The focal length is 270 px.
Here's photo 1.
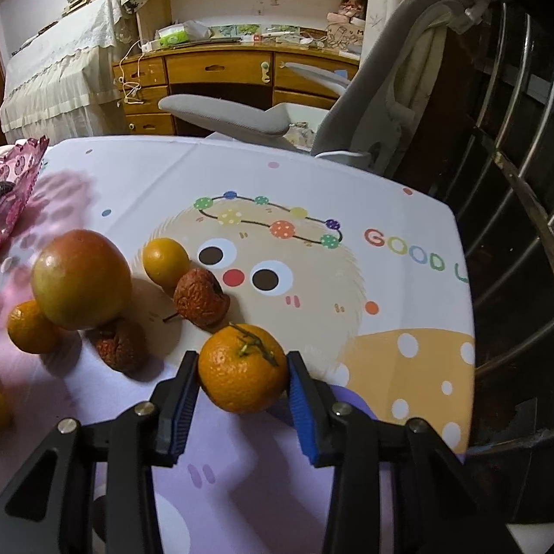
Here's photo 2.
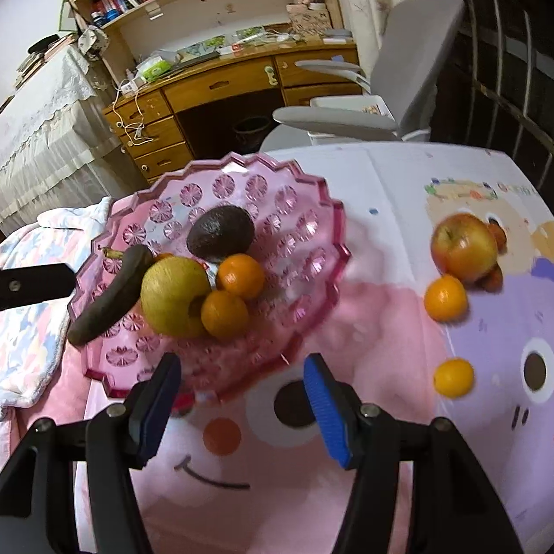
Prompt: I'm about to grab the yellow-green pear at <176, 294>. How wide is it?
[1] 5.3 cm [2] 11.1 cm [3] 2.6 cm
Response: 1

